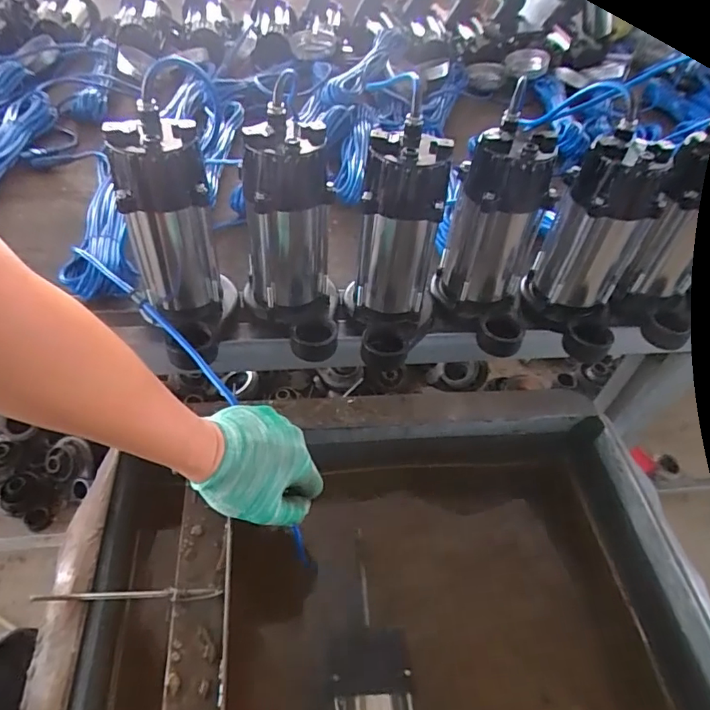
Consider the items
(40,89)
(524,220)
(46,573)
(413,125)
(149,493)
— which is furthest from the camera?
(46,573)

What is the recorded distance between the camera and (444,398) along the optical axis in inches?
22.77

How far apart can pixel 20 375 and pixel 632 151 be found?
1.985 feet

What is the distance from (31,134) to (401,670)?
0.967 metres

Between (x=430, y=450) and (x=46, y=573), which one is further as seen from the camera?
(x=46, y=573)

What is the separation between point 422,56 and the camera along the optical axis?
4.069ft

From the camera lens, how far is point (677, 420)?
4.900 ft

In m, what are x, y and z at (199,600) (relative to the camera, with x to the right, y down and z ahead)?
(-0.133, 0.210, 0.428)

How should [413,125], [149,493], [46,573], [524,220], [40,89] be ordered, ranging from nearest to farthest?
[413,125], [524,220], [149,493], [40,89], [46,573]

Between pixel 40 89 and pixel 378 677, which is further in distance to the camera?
pixel 40 89

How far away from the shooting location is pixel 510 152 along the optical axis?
53.4 centimetres

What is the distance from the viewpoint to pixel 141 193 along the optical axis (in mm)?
484

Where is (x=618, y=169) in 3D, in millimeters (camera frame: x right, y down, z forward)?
(278, -196, 529)

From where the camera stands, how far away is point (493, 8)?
4.360ft

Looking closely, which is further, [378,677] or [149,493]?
[149,493]

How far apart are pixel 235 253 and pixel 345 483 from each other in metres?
0.352

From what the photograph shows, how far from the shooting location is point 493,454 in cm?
63.7

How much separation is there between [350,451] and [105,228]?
17.33 inches

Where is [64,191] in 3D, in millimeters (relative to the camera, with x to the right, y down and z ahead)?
(-455, -257, 787)

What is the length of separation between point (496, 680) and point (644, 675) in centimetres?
15.1

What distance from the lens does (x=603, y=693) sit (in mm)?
525

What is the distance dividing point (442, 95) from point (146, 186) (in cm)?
78.1

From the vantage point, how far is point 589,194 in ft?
1.874
